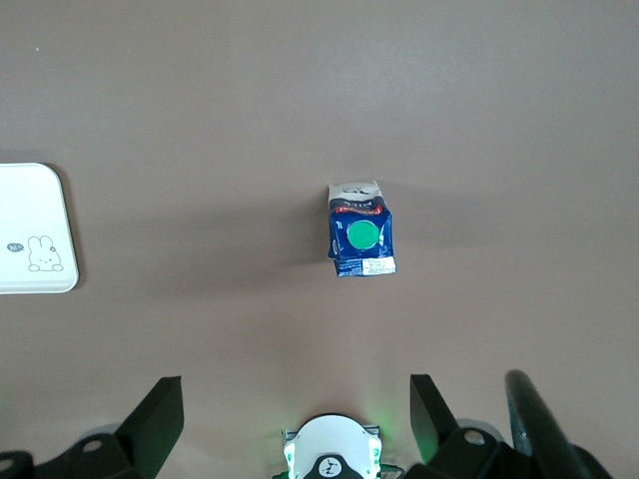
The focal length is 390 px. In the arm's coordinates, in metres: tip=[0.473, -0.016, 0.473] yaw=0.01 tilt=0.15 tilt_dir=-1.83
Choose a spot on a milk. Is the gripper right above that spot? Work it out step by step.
Milk: at (359, 239)
Spot straight below the gripper: (323, 202)
Offset right in the picture ≈ 0.045 m
Offset up in the picture ≈ -0.009 m
Picture right, in the arm's axes = (cos(yaw), sin(yaw)) = (cos(0.01), sin(0.01)) = (1.000, 0.010)
Picture up, in the arm's axes = (-sin(yaw), cos(yaw)) = (-0.010, 1.000)
Move = offset right × picture right + offset up × picture up = 0.045 × (1.000, 0.010) + (-0.009) × (-0.010, 1.000) = (0.045, -0.009) m
Target = tip + move = (0.473, -0.016) + (0.045, -0.009) = (0.518, -0.025) m
Length of the move = √(0.045² + (-0.009)²) = 0.046 m
Lined up (within 0.02 m)? 0.046 ≥ 0.02, so no
